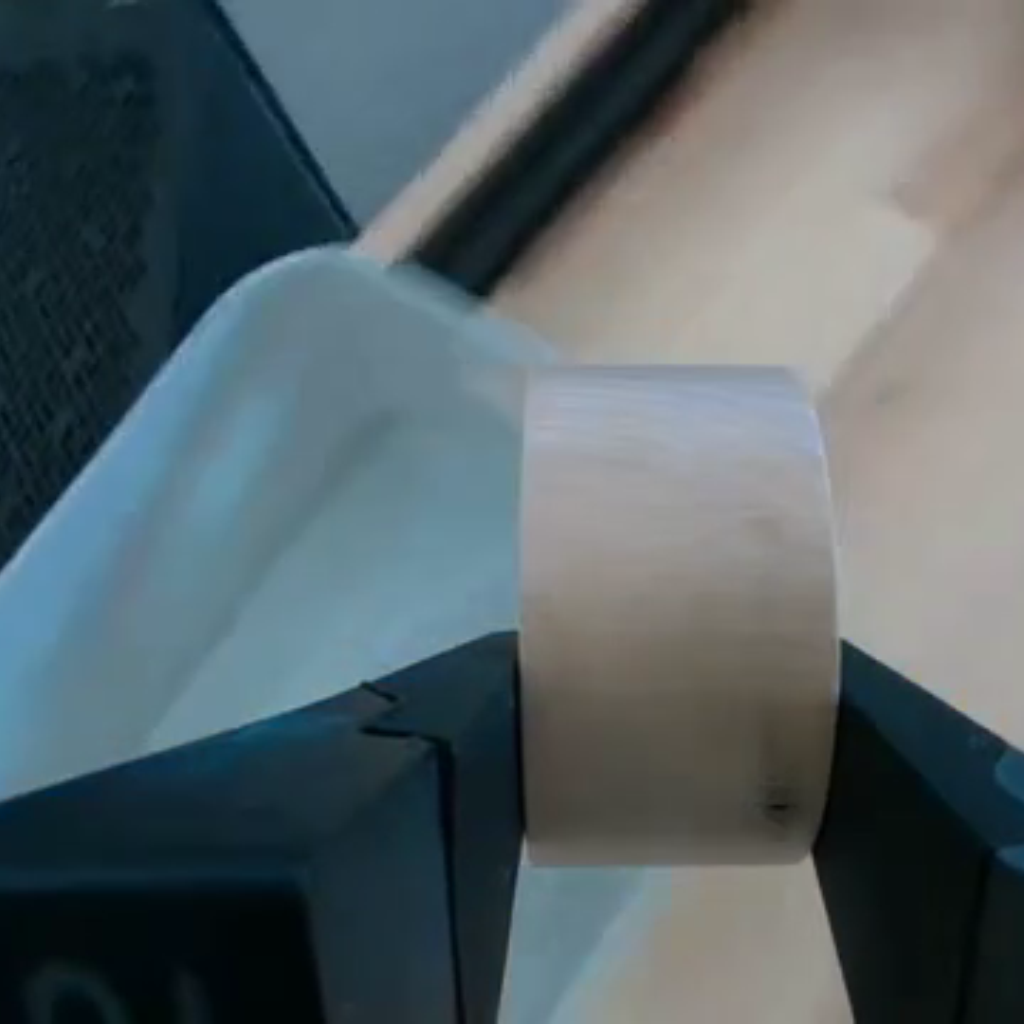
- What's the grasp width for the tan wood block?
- Around 3.2 centimetres.
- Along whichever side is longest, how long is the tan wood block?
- Around 5.9 centimetres.
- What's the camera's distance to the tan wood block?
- Around 9.7 centimetres.
